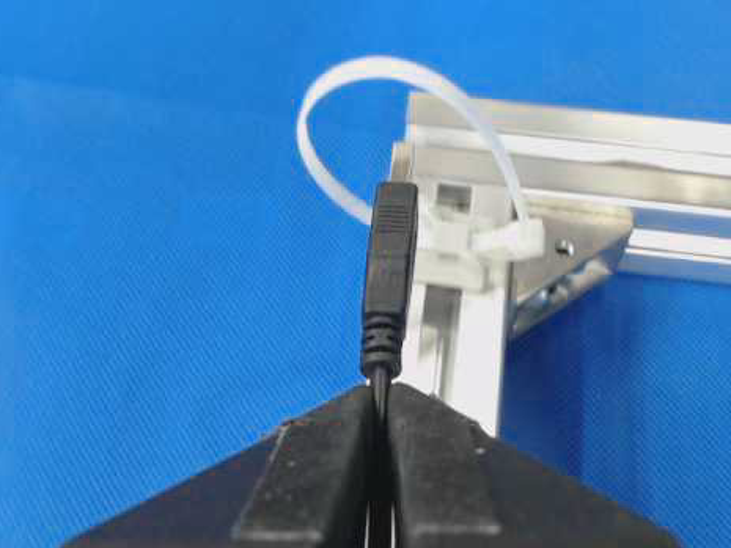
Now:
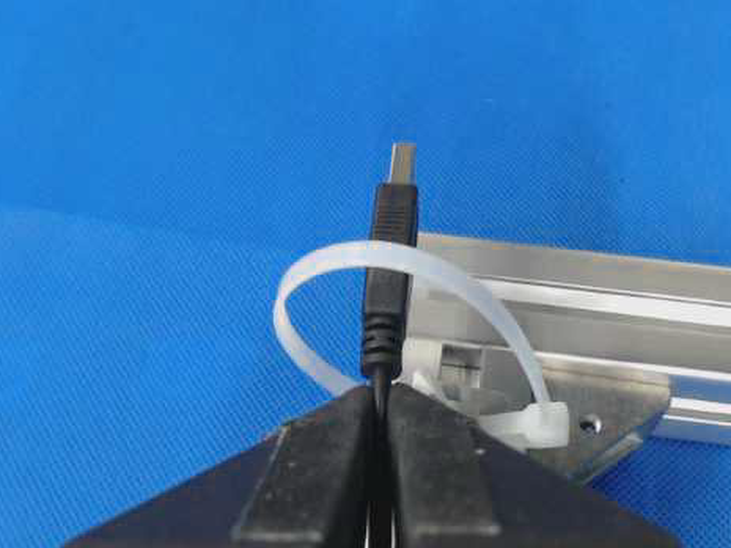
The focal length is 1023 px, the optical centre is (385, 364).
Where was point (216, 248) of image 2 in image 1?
[238, 117]
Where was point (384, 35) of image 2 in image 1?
out of view
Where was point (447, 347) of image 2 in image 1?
[442, 186]
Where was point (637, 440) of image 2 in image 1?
[605, 271]
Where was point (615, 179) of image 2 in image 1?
[594, 60]
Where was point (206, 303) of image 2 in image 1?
[230, 163]
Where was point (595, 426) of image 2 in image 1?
[568, 251]
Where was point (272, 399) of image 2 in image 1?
[289, 242]
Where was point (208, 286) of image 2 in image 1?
[232, 149]
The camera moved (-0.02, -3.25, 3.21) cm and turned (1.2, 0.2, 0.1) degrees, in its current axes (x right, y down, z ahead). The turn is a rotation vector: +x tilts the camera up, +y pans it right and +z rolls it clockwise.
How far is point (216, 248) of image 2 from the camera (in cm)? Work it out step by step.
Match in image 1: (238, 117)
Lens distortion: small
Corrected for the turn = (238, 117) rotated by (-1.2, -0.2, -0.1) degrees = (235, 140)
Parallax in y = 140 - 248 = -108 px
Pixels from centre = 140 - 364 = -224 px
Depth = (focal length × move down - pixels from centre × move ahead) / parallax = (1023 × (-3.25) - (-224) × 3.21) / (-108) = (-3324.75 - (-719.04)) / (-108) = -2605.71 / (-108) = 24.1 cm
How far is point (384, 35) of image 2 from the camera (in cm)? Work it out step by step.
Match in image 1: out of view, so can't triangulate
Depth by eye ≈ 27.6 cm
